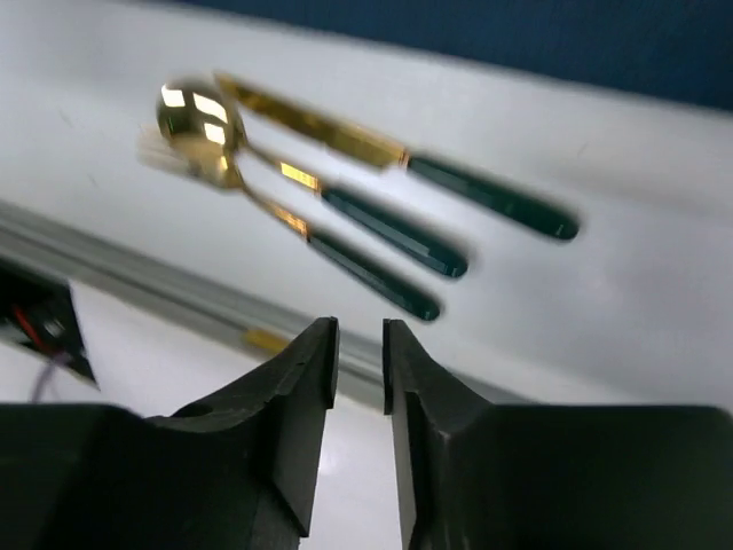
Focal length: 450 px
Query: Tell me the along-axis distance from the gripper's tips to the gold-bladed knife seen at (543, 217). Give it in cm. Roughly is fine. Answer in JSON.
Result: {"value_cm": 7}
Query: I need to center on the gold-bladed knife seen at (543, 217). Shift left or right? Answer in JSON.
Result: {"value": "right"}
